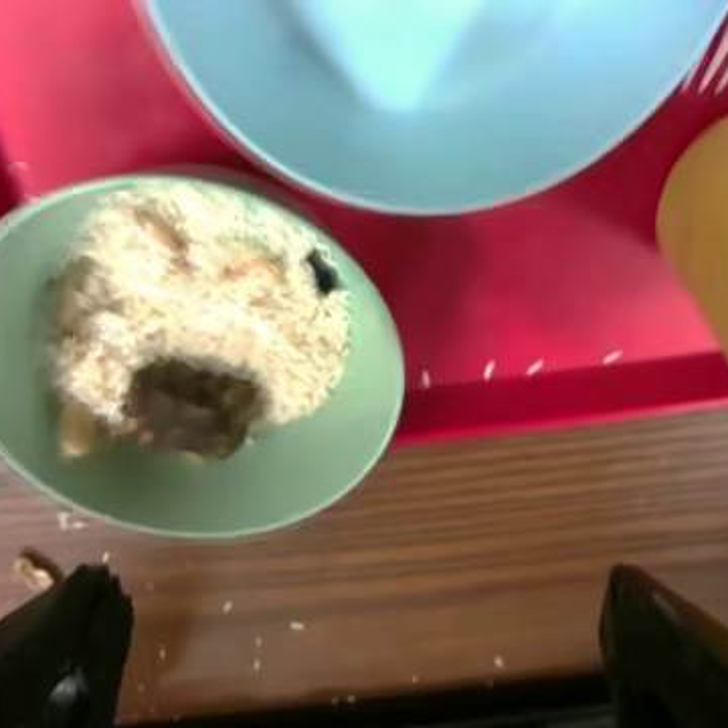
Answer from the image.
Which way the brown crumb seen at <31, 571> moves to reach the green bowl seen at <322, 456>, left or right in the image: right.
Toward the green bowl seen at <322, 456>, the brown crumb seen at <31, 571> must move in the image in this vertical direction: up.
